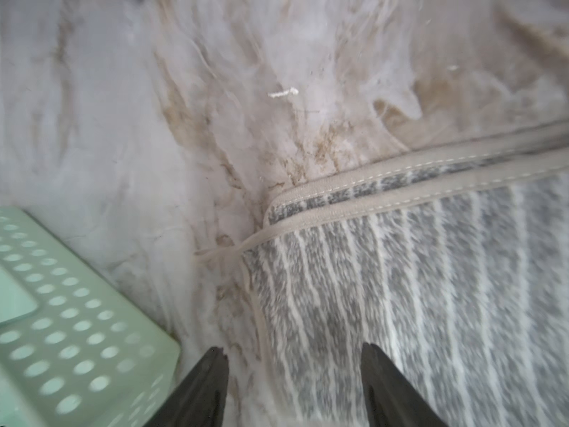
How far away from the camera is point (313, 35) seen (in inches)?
4.54

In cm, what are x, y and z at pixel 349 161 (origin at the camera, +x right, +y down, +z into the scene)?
(3.2, -2.4, 11.6)

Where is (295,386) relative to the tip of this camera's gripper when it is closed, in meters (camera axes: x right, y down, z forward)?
(0.002, 0.048, 0.053)

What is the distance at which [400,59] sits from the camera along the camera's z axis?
0.10 m

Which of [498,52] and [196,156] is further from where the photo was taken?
[196,156]

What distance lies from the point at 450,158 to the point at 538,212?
38 millimetres

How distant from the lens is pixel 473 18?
3.57 inches

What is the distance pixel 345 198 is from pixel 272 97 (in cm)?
6.3

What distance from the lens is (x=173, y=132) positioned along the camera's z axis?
6.21 inches

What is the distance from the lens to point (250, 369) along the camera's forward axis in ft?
0.52

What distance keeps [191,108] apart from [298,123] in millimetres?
70

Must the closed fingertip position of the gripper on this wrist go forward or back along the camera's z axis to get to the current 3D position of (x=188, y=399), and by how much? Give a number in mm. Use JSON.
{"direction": "back", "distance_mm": 28}

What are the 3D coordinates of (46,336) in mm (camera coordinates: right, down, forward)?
(-151, 73, 157)

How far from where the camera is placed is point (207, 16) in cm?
13.7

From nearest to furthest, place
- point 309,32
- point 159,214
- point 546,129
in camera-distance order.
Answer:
point 546,129 < point 309,32 < point 159,214

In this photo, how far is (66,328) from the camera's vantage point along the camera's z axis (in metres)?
0.17

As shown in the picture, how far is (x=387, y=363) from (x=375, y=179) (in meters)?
0.07

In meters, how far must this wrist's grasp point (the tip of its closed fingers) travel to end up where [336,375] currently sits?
0.06

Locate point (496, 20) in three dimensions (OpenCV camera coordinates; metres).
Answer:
(0.080, -0.068, 0.088)

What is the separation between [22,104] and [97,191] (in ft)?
0.35

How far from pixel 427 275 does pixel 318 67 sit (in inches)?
4.18

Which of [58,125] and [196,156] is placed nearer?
[196,156]

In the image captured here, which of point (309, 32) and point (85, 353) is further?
point (85, 353)

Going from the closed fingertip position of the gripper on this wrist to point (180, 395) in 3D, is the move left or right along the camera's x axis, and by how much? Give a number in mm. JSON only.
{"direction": "left", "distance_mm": 34}

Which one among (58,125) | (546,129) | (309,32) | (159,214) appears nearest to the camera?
(546,129)

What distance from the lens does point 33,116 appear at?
0.21 meters

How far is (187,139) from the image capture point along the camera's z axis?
0.15 m
